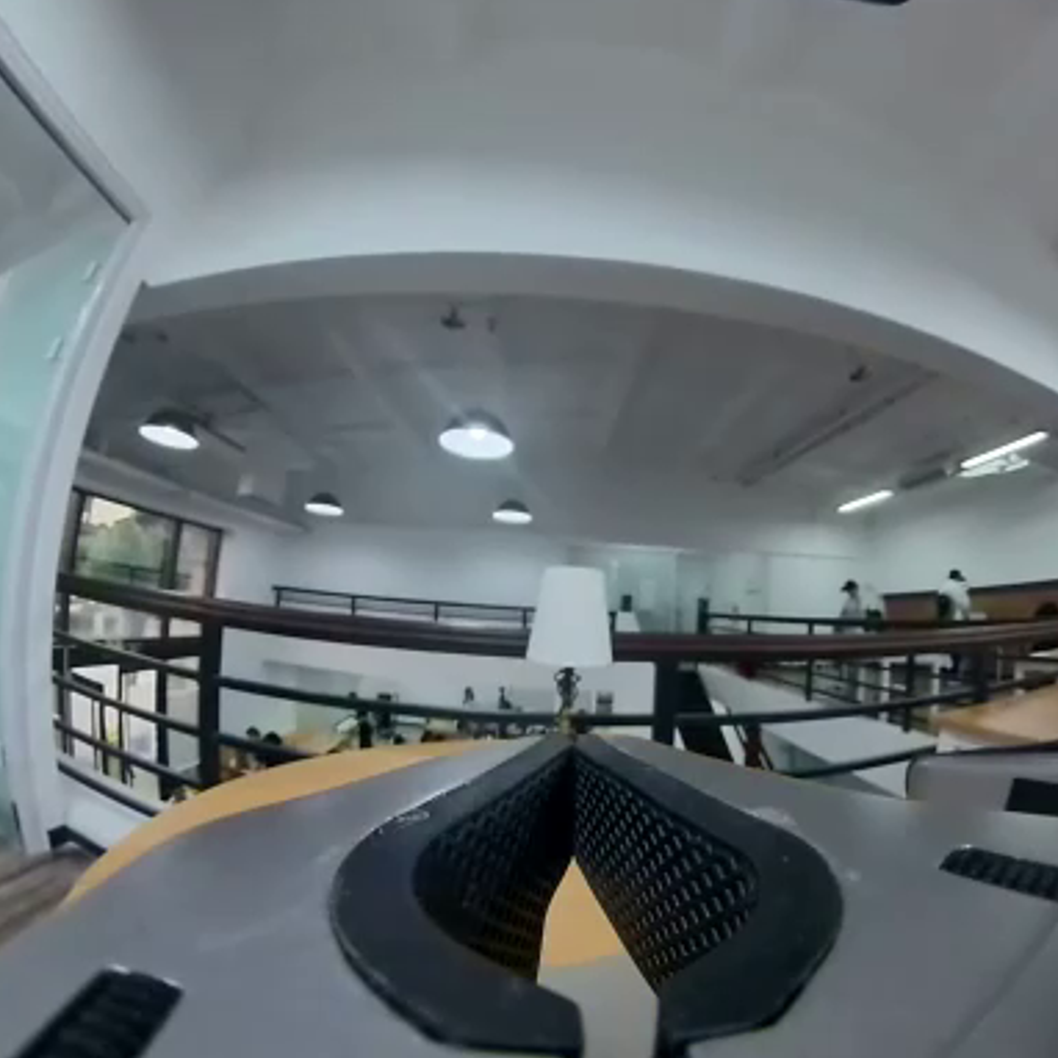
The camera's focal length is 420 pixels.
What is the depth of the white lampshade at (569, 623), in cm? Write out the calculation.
Real size ≈ 16.5 cm
Edge pixels: (569, 569), (569, 666)
Size in the image = 666 - 569 = 97 px
Depth = focal length · real size / size in the image = 420 · 16.5 / 97 = 71.4 cm
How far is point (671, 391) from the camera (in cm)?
416.9
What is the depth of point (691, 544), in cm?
601.3
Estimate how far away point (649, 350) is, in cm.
350.9
